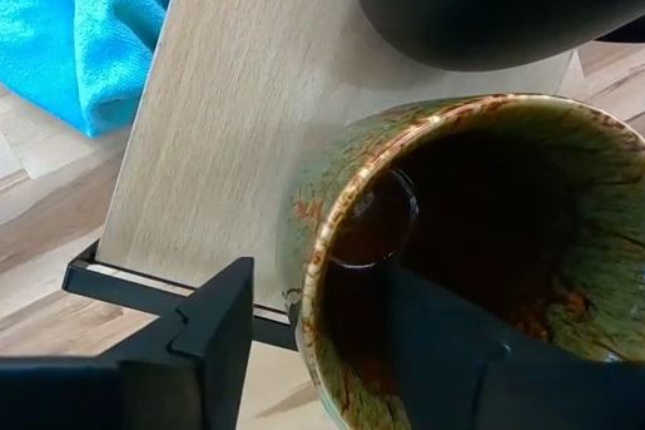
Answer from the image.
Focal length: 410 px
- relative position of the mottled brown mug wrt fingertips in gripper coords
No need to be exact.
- 0.07 meters right, then 0.01 meters up, then 0.01 meters back
